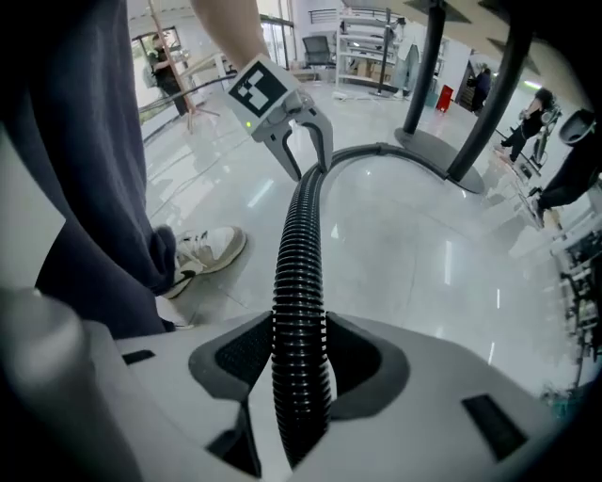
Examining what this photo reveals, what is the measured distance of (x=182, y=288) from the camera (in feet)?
0.886

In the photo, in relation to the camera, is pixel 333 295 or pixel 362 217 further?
pixel 362 217

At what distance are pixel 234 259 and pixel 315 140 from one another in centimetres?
29.2

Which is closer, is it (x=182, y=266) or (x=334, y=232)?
(x=182, y=266)

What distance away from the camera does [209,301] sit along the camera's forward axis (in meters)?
0.271

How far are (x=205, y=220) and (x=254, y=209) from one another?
15.6 cm

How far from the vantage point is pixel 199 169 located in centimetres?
51.6

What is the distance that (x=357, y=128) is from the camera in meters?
0.583

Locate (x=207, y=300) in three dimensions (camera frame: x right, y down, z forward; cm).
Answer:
(-20.4, 12.6, 27.1)

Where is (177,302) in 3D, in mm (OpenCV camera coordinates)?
(-300, 144, 271)

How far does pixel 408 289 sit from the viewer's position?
25.0 centimetres

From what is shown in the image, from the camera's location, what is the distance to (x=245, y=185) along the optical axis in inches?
16.60

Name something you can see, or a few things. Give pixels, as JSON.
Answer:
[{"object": "hose", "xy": [298, 273]}]

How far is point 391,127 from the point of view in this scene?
23.92 inches

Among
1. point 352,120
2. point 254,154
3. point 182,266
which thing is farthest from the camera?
point 352,120

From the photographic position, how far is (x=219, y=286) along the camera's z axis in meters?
0.285

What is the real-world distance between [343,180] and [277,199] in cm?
20.7

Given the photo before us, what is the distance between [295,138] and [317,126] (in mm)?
465
